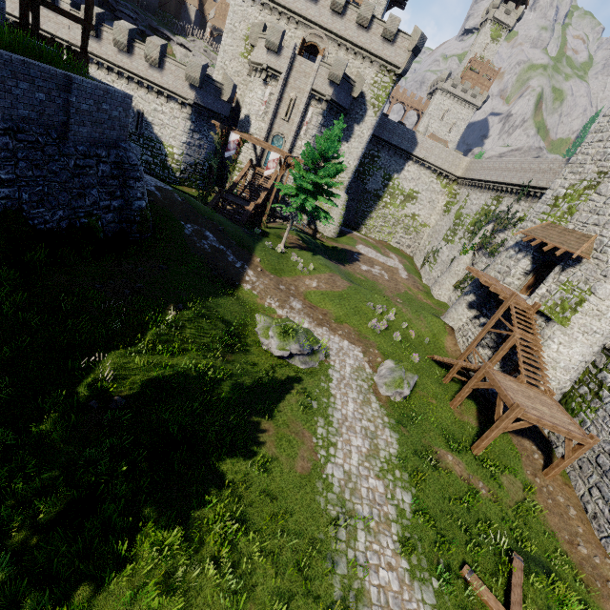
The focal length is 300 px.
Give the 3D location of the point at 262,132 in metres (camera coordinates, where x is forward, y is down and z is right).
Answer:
(34.28, -19.44, -4.77)

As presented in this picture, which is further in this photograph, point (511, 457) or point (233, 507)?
point (511, 457)

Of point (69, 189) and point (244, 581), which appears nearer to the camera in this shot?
point (244, 581)

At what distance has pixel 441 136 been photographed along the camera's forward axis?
73125 mm

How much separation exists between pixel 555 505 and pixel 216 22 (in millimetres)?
89269

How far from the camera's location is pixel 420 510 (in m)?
10.9

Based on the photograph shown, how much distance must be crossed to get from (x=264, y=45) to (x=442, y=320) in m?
32.9

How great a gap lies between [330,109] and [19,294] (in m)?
34.3

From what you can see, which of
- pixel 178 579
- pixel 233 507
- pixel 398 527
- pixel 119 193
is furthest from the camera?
pixel 119 193

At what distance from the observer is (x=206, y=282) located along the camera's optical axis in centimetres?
1594

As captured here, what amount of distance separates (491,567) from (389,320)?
15478mm

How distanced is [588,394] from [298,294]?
17.8m

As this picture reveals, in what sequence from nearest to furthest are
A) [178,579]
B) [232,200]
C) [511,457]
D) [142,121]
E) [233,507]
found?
[178,579]
[233,507]
[511,457]
[232,200]
[142,121]

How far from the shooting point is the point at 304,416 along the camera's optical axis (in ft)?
41.0

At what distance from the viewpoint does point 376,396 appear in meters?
15.6

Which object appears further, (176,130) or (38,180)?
(176,130)

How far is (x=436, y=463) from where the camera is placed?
13.2 m

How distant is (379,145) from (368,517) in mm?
46648

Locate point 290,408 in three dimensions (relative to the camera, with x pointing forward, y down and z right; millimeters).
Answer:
(12539, 4252, -607)

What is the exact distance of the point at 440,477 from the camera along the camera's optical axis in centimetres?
1264

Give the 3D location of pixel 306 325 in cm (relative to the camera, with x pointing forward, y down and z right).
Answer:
(1894, 127, 9)

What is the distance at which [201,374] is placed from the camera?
432 inches

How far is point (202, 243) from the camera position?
19.3 meters
